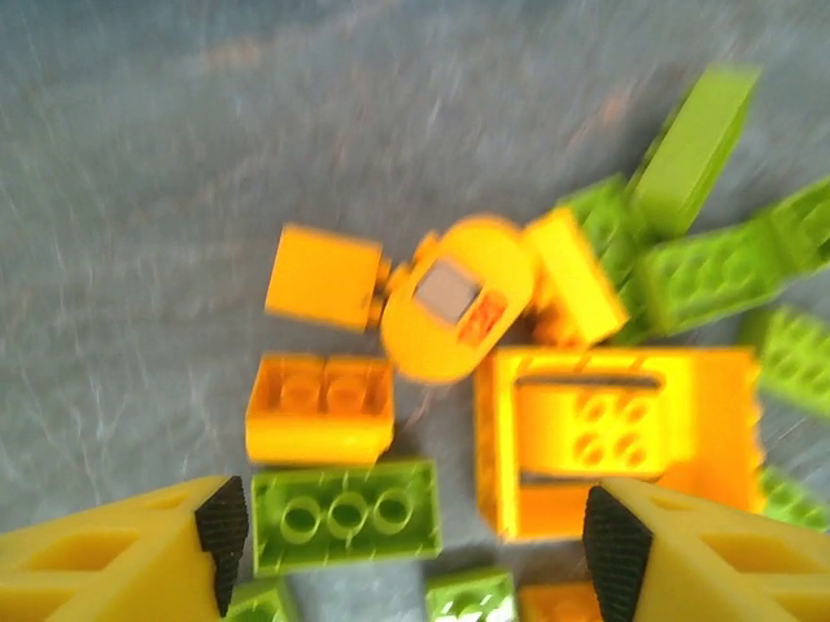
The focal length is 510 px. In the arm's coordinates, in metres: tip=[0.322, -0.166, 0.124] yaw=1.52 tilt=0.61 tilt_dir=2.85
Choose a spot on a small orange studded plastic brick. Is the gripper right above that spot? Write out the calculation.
Small orange studded plastic brick: at (568, 601)
Where the gripper would land: (380, 448)
Error right in the picture: about 0.071 m
Error up in the picture: about -0.061 m
Picture right, in the arm's axes = (cos(yaw), sin(yaw)) = (cos(1.52), sin(1.52)) = (0.051, 0.999)
Picture up, in the arm's axes = (-sin(yaw), cos(yaw)) = (-0.999, 0.051)
Move = error right * picture right + error up * picture up = 0.071 * (0.051, 0.999) + (-0.061) * (-0.999, 0.051) = (0.065, 0.068) m
Goal = tip + move = (0.322, -0.166) + (0.065, 0.068) = (0.387, -0.098) m
Length of the move = sqrt(0.065^2 + 0.068^2) = 0.094 m
Lined up (within 0.02 m)? 0.094 >= 0.02, so no
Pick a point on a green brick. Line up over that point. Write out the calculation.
Green brick: at (318, 517)
Where the gripper would land: (380, 448)
Error right in the picture: about -0.021 m
Error up in the picture: about -0.024 m
Picture right, in the arm's axes = (cos(yaw), sin(yaw)) = (cos(1.52), sin(1.52)) = (0.051, 0.999)
Picture up, in the arm's axes = (-sin(yaw), cos(yaw)) = (-0.999, 0.051)
Move = error right * picture right + error up * picture up = -0.021 * (0.051, 0.999) + (-0.024) * (-0.999, 0.051) = (0.023, -0.022) m
Goal = tip + move = (0.322, -0.166) + (0.023, -0.022) = (0.345, -0.188) m
Length of the move = sqrt(0.023^2 + (-0.022)^2) = 0.032 m
Already lined up (within 0.02 m)? 0.032 >= 0.02, so no
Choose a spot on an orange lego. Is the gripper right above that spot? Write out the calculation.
Orange lego: at (318, 411)
Where the gripper would land: (380, 448)
Error right in the picture: about -0.021 m
Error up in the picture: about 0.012 m
Picture right, in the arm's axes = (cos(yaw), sin(yaw)) = (cos(1.52), sin(1.52)) = (0.051, 0.999)
Picture up, in the arm's axes = (-sin(yaw), cos(yaw)) = (-0.999, 0.051)
Move = error right * picture right + error up * picture up = -0.021 * (0.051, 0.999) + 0.012 * (-0.999, 0.051) = (-0.013, -0.020) m
Goal = tip + move = (0.322, -0.166) + (-0.013, -0.020) = (0.309, -0.186) m
Length of the move = sqrt((-0.013)^2 + (-0.020)^2) = 0.024 m
Lined up (within 0.02 m)? 0.024 >= 0.02, so no
